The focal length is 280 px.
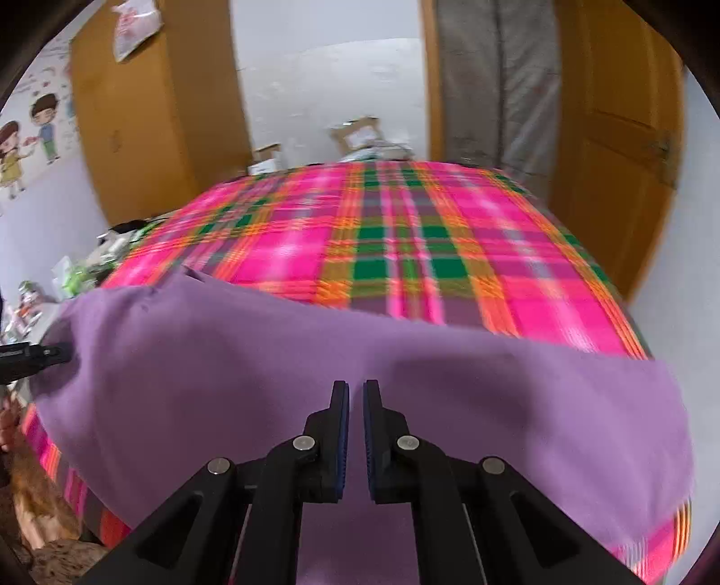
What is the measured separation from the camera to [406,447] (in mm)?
74

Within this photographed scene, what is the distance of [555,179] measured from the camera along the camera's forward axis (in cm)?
120.9

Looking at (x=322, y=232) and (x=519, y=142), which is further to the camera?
(x=519, y=142)

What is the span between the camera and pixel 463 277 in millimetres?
246

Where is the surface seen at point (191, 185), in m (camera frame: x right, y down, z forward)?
(-0.695, -0.548, 0.906)

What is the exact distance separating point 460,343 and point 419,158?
4.446ft

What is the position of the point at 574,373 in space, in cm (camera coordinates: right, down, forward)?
(14.0, 3.7, 13.5)

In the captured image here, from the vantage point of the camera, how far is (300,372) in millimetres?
159

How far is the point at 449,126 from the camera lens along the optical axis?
4.106 ft

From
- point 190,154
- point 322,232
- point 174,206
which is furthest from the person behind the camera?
point 174,206

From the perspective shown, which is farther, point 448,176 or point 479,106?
point 479,106

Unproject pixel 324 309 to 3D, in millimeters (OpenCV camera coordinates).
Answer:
(-24, -5, 194)

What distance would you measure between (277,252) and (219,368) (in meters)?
0.184

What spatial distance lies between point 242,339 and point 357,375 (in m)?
0.082

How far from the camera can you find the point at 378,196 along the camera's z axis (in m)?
0.412

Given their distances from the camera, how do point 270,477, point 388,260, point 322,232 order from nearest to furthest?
point 270,477
point 388,260
point 322,232

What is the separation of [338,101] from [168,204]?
3.122ft

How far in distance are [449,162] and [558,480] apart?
1.731m

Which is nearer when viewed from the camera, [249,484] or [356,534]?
[249,484]

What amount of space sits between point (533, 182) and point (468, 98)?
2.233 feet

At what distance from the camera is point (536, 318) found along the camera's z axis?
7.93 inches

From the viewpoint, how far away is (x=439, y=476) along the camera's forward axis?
0.061 m

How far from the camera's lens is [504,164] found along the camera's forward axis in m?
1.344
